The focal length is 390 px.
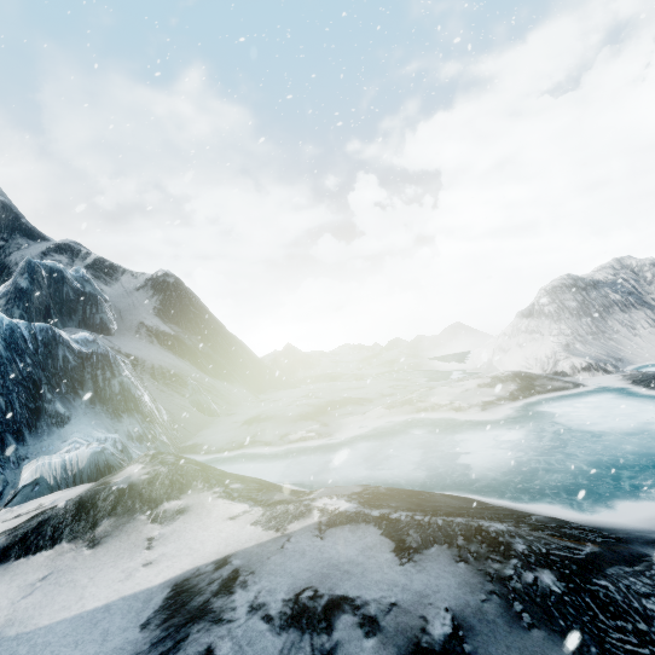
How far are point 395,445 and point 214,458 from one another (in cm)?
618

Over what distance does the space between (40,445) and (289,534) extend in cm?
1062

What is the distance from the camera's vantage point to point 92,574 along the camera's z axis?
18.1 feet

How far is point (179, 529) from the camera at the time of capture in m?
6.21

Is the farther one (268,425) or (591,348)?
(591,348)

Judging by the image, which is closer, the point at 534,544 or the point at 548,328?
the point at 534,544

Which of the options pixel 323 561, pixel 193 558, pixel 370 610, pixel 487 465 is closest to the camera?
pixel 370 610

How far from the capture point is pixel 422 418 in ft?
46.3

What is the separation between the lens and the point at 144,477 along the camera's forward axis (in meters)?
7.76

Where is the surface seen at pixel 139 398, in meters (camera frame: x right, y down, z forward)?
(-7.17, 2.74, 14.92)

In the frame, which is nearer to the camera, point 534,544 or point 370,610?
point 370,610

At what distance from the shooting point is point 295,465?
11.5 meters

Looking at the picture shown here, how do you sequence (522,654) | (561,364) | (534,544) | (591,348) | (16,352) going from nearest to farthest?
1. (522,654)
2. (534,544)
3. (16,352)
4. (561,364)
5. (591,348)

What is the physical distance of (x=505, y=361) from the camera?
2193 cm

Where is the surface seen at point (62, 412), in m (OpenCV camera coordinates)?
(-8.81, 2.87, 13.05)

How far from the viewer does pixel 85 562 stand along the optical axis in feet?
19.2

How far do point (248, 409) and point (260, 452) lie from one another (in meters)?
7.63

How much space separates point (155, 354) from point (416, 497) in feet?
63.5

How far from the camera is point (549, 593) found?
132 inches

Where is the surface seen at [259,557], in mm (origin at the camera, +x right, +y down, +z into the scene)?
(-841, 2859, 4753)

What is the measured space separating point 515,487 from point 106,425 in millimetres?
12644

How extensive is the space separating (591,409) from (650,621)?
424 inches

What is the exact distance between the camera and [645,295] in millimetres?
23216
